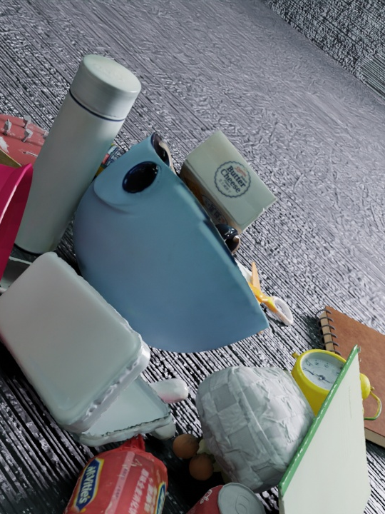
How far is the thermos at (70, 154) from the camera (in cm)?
71.4
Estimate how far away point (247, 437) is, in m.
0.548
